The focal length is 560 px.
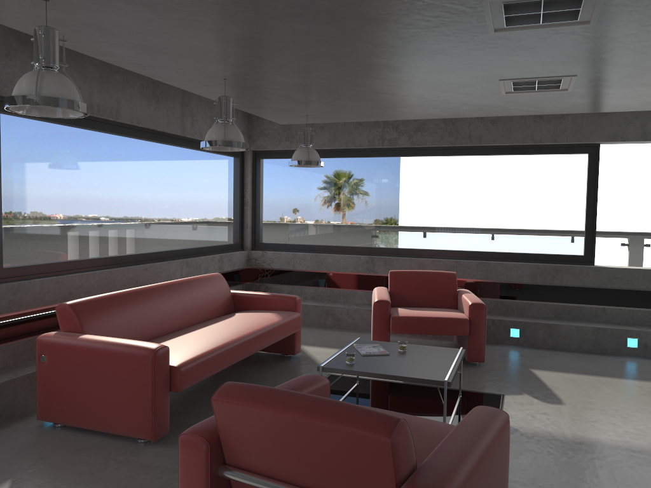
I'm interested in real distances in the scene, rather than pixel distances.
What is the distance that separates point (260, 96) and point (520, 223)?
389 centimetres

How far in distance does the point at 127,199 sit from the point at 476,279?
4.38 metres

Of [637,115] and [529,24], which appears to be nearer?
[529,24]

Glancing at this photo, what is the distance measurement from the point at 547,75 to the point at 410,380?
250 centimetres

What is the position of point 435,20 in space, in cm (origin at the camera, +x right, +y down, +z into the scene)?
(60, -122, 307)

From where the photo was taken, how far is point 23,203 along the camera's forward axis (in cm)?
481

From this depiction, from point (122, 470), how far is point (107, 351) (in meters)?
0.80

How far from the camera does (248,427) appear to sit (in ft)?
7.32

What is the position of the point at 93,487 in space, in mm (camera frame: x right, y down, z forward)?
(-1323, 1388, 3211)

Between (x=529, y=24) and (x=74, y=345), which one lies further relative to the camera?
(x=74, y=345)

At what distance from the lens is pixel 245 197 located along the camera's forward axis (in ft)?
27.5

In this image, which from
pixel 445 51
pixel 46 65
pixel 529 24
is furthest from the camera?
pixel 445 51

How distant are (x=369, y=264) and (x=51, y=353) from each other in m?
4.59

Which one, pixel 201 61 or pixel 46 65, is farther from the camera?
pixel 201 61

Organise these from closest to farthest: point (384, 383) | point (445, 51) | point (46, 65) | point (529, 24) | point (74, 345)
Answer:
point (46, 65)
point (529, 24)
point (445, 51)
point (74, 345)
point (384, 383)

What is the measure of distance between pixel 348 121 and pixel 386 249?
2.04m

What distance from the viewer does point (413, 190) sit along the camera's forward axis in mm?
7716

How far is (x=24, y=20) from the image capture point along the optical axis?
3171 millimetres

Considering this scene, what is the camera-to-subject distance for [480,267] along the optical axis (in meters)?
7.29

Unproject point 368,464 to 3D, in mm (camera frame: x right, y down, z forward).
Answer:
(151, 774, 1982)

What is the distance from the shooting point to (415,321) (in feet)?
19.0

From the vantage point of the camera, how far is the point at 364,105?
5.61 m

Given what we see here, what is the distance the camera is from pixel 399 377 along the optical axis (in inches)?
159
